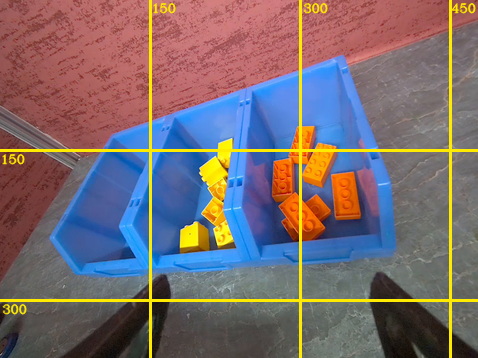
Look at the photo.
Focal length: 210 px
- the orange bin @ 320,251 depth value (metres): 0.22
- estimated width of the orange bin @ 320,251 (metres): 0.16
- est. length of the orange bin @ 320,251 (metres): 0.25
